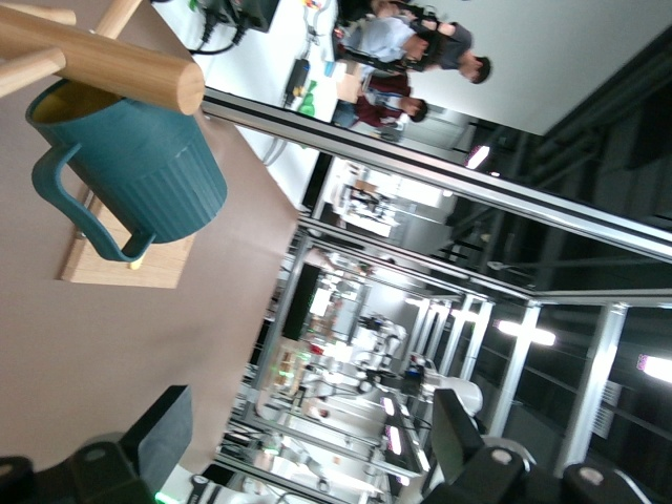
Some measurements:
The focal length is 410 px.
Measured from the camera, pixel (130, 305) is 29.7 in away.
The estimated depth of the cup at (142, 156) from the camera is 9.0 in.
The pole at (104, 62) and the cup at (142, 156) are 2.1 in apart.
